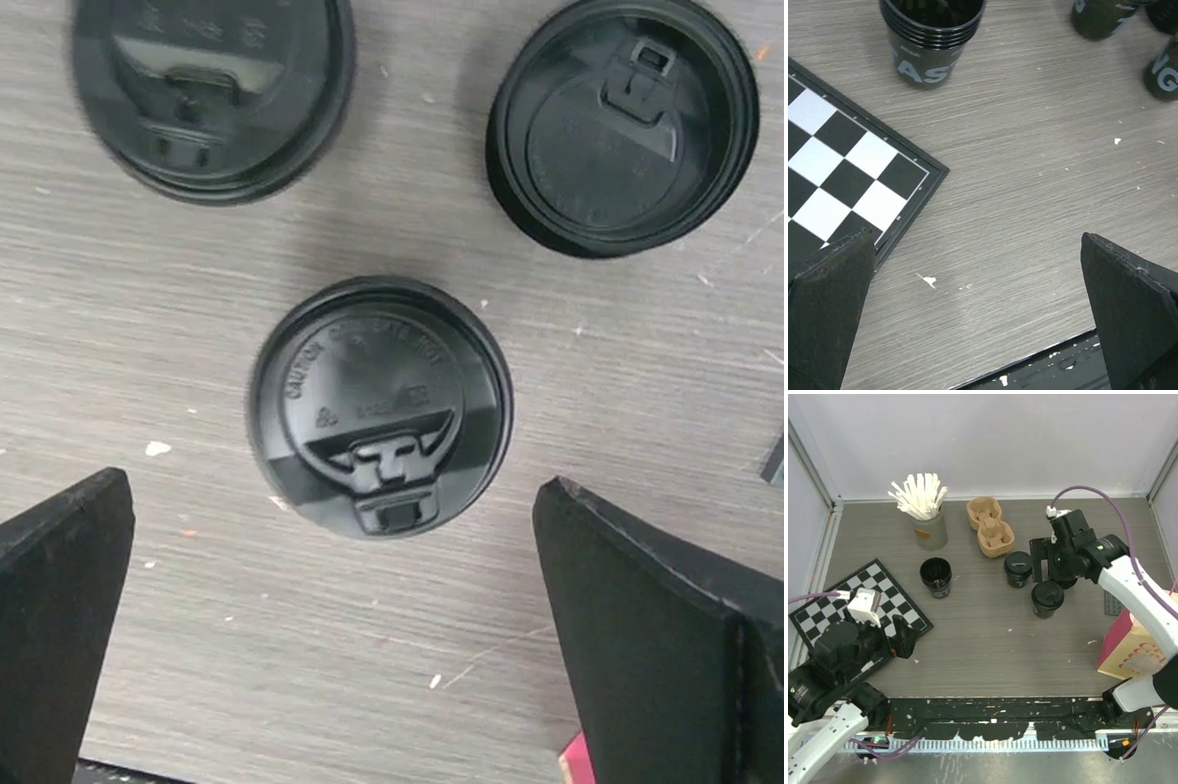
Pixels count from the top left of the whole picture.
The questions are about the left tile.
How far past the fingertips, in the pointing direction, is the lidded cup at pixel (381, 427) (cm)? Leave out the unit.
5.9
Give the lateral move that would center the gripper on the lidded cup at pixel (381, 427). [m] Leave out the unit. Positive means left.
-0.015
